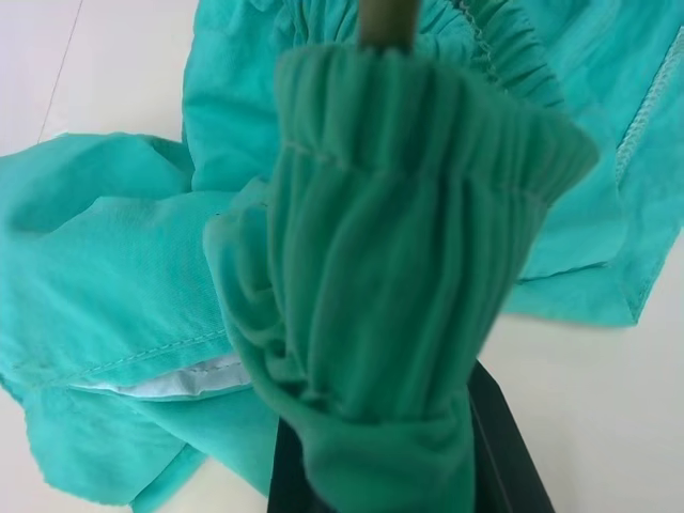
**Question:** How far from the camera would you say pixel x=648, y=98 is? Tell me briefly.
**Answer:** 13.6 cm or so.

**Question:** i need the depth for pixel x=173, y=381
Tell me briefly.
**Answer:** Close to 12.4 cm.

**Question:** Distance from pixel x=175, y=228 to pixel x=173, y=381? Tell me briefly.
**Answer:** Best guess: 4.5 cm.

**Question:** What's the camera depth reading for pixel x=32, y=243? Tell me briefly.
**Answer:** About 12.6 cm.

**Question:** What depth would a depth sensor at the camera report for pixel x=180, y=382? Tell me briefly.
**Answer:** Roughly 12.4 cm.

